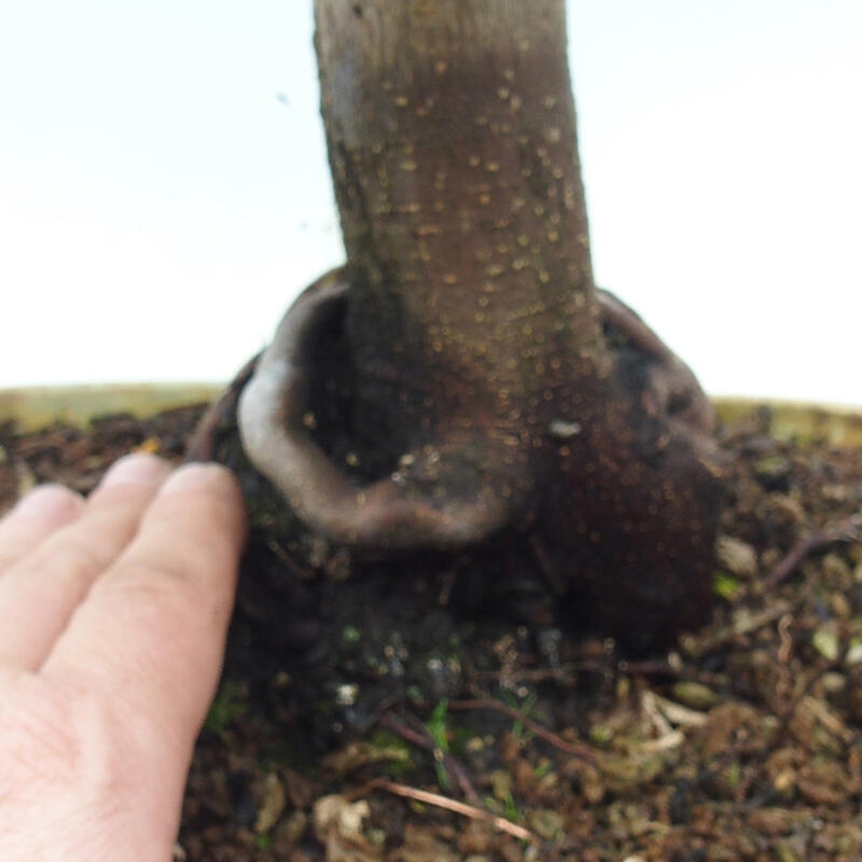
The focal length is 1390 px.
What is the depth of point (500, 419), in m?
0.316
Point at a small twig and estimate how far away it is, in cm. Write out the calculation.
Pixel: (448, 806)
Edges: (369, 782), (532, 836)
Apparent span = sqrt((532 - 369)^2 + (836 - 782)^2) = 172 px
Real span: about 3.9 cm
Depth = focal length * real span / apparent span = 1390 * 3.9 / 172 = 31.5 cm
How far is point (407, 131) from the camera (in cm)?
28.9
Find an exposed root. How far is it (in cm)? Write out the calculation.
Pixel: (322, 476)
Edges: (260, 360), (434, 547)
Apparent span = sqrt((434 - 260)^2 + (547 - 360)^2) = 255 px
Real span: about 5.8 cm
Depth = focal length * real span / apparent span = 1390 * 5.8 / 255 = 31.6 cm
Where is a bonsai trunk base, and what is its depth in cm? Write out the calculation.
Pixel: (517, 568)
Edges: (254, 516), (715, 512)
Apparent span = sqrt((715 - 254)^2 + (516 - 512)^2) = 461 px
Real span: about 11.3 cm
Depth = focal length * real span / apparent span = 1390 * 11.3 / 461 = 34.1 cm
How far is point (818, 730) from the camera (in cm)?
33.3
